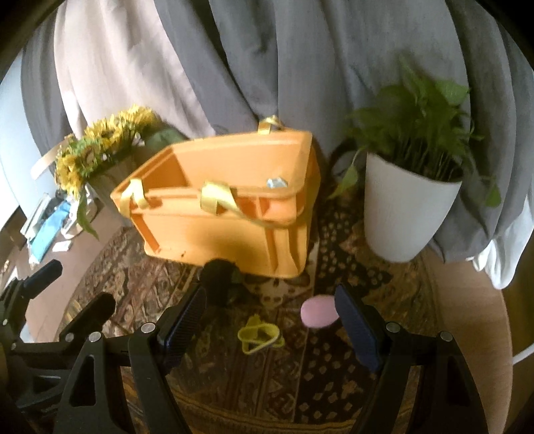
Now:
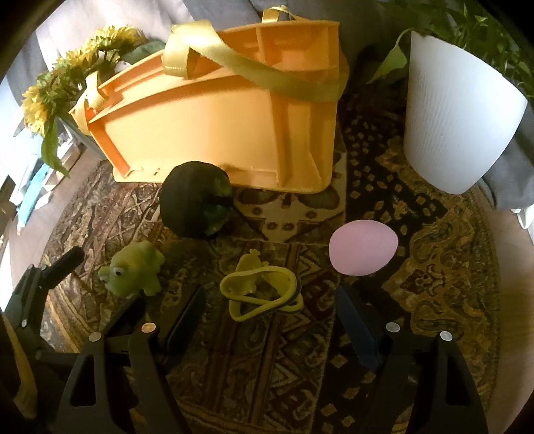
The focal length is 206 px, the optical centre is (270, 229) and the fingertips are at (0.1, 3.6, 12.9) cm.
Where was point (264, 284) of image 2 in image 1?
[262, 333]
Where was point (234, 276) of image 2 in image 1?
[245, 329]
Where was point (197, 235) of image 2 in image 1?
[220, 304]
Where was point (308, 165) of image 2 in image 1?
[288, 260]
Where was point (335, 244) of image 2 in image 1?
[304, 309]
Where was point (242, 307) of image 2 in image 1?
[250, 346]
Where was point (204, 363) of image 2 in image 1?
[225, 381]
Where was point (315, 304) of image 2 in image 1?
[293, 344]
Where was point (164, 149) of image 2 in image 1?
[190, 241]
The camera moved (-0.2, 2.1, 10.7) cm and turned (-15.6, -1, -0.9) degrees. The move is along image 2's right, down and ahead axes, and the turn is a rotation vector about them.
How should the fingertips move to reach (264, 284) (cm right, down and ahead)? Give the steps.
Same point in image 1: (262, 333)
Lens distortion: too large to triangulate
Estimated depth ≈ 14.6 cm
Right of the camera = (x − centre x) × depth ÷ focal length = (264 − 270) × 14.6 ÷ 206 = -0.4 cm
Down from the camera = (y − centre y) × depth ÷ focal length = (284 − 229) × 14.6 ÷ 206 = 3.9 cm
Offset = (right, down, depth) − fingertips = (-0.4, 3.9, 14.6) − (0.1, 3.6, 12.9) = (-0.5, 0.3, 1.7) cm
Would the fingertips close on that exact spot? no
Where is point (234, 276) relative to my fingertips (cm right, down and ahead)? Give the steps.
Same point in image 1: (245, 329)
Lens distortion: too large to triangulate
Estimated depth ≈ 12.5 cm
Right of the camera ≈ -2.3 cm
Down from the camera ≈ 3.0 cm
Offset = (right, down, depth) − fingertips = (-2.3, 3.0, 12.5) − (0.1, 3.6, 12.9) = (-2.4, -0.6, -0.4) cm
Would the fingertips close on that exact spot? maybe
